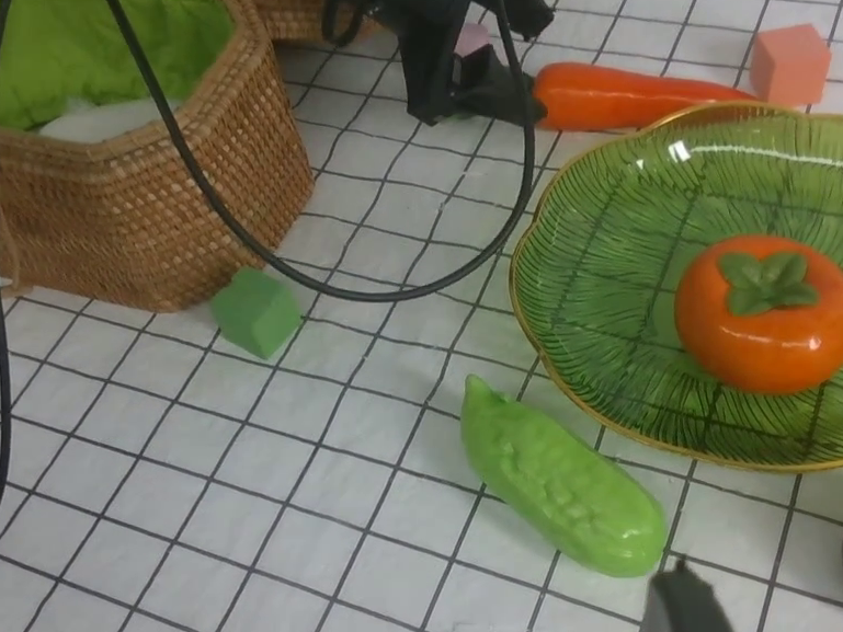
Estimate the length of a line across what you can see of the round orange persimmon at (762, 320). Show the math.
Actual span ≈ 7.9 cm
Edges: (731, 385), (801, 244)
Span in the image = √((801 - 731)² + (385 - 244)²) = 157 px
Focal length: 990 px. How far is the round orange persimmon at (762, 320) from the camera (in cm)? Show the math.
Depth = focal length · actual span / span in the image = 990 · 7.9 / 157 = 49.8 cm
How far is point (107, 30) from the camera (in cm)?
67.8
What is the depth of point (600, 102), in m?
0.637
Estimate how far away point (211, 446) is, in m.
0.561
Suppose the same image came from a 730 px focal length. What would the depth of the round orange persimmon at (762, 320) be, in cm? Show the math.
Depth = focal length · actual span / span in the image = 730 · 7.9 / 157 = 36.7 cm
